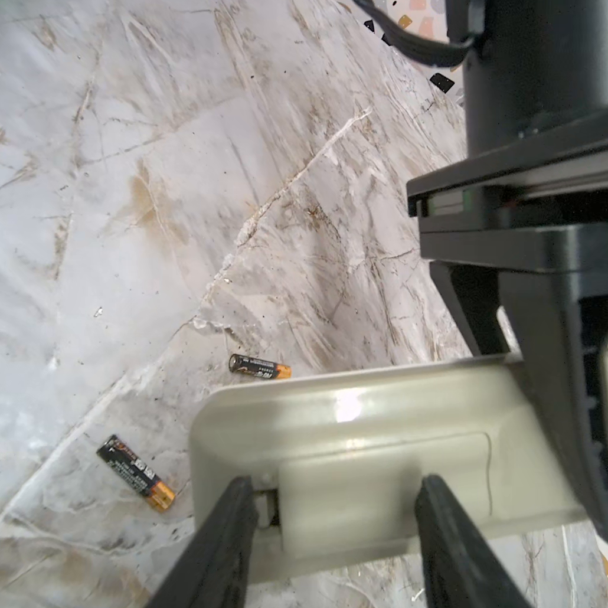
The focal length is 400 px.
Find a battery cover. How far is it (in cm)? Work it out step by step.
Location: (356, 472)
Edge pixels: (279, 516), (488, 485)
Size in pixels = sqrt((488 - 279)**2 + (516 - 485)**2) = 211 px
Actual size ~ 5.5 cm
Depth = focal length * actual size / size in pixels = 400 * 5.5 / 211 = 10.4 cm
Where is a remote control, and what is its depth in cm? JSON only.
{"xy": [361, 411], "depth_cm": 10.2}
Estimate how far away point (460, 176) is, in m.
0.110
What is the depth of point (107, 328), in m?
0.213
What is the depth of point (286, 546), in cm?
9.7
